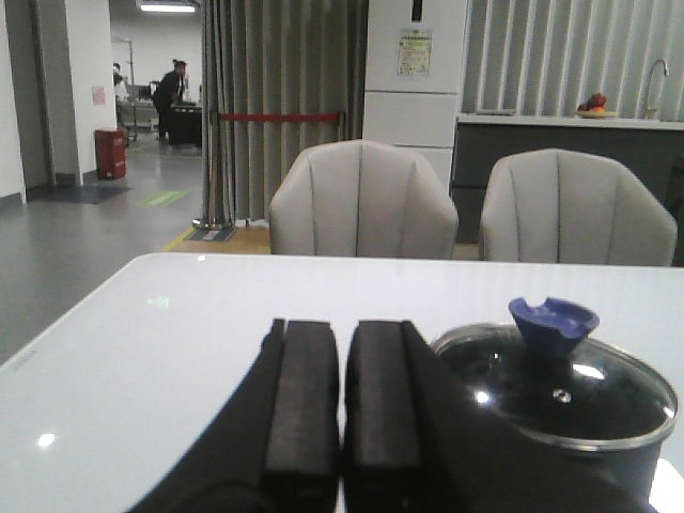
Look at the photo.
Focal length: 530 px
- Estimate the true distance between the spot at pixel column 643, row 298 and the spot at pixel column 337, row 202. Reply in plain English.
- ~68 centimetres
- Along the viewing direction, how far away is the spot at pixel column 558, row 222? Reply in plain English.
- I'd say 132 centimetres.
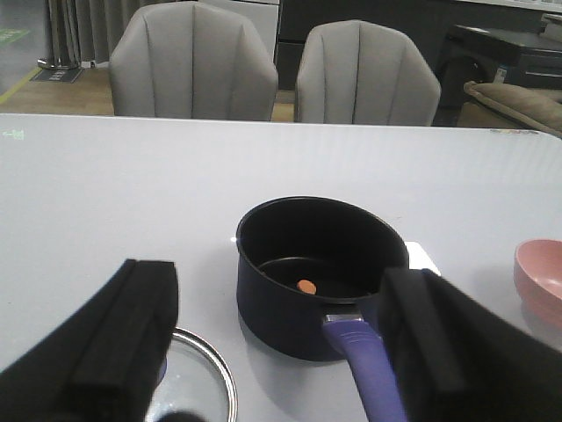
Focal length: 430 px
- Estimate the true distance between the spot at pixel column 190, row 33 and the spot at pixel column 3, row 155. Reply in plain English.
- ~67 centimetres
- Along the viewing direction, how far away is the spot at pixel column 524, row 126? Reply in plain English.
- I'd say 150 centimetres.
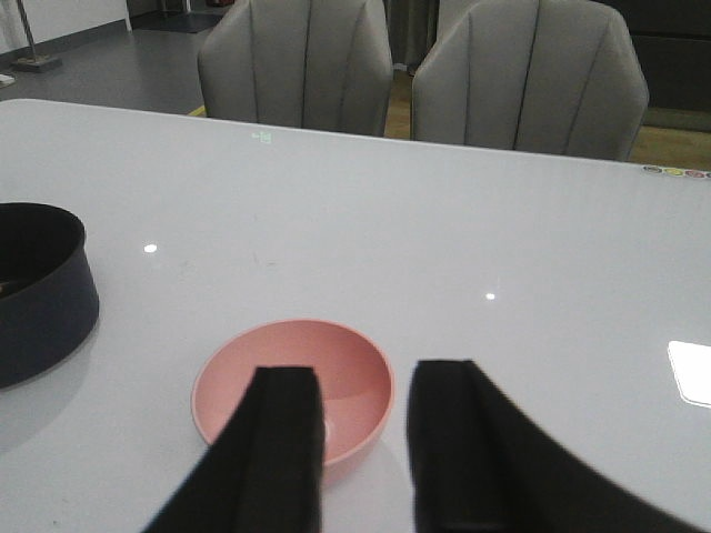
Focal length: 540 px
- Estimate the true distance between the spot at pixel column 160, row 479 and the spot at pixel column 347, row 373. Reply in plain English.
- ~15 centimetres
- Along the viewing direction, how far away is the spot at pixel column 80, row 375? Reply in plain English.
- I'd say 46 centimetres.
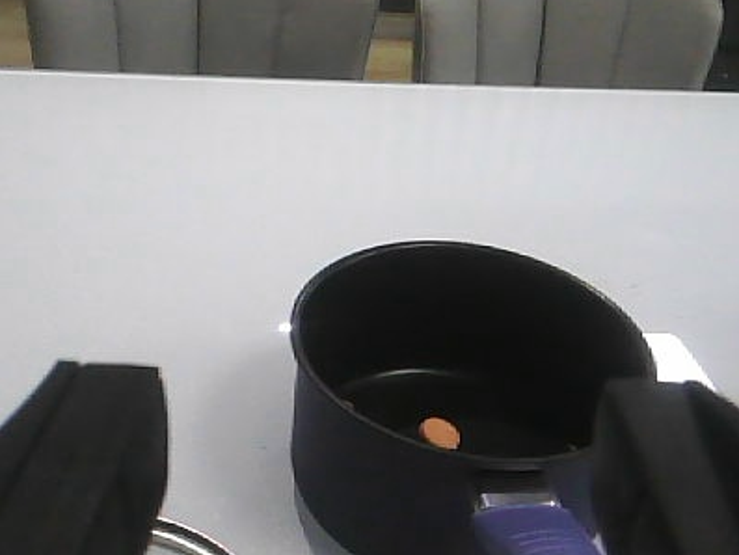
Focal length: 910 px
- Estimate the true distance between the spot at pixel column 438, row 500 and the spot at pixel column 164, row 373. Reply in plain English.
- ~20 centimetres
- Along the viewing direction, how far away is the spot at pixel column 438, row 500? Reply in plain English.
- I'd say 38 centimetres.
